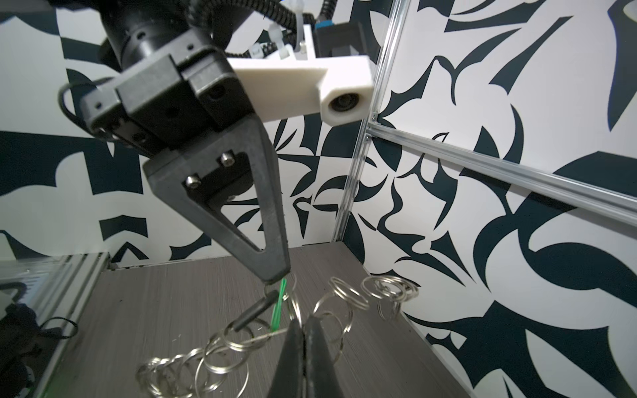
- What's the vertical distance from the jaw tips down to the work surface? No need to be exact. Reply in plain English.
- The tool tip's height over the work surface is 37 cm.
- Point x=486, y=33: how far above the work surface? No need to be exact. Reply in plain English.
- Relative to the work surface, the height of point x=486, y=33 is 62 cm.
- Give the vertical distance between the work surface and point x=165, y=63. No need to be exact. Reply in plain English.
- Point x=165, y=63 is 46 cm above the work surface.
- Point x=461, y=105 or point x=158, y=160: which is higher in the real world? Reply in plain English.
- The one that's higher is point x=461, y=105.
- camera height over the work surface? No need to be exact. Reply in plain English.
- The lens's height over the work surface is 46 cm.
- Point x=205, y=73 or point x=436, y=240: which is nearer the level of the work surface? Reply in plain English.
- Of point x=205, y=73 and point x=436, y=240, point x=436, y=240 is lower.
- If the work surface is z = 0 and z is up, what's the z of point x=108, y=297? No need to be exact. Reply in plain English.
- Measured up from the work surface, point x=108, y=297 is at 0 cm.
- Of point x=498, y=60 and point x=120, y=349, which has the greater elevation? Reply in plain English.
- The one that's higher is point x=498, y=60.
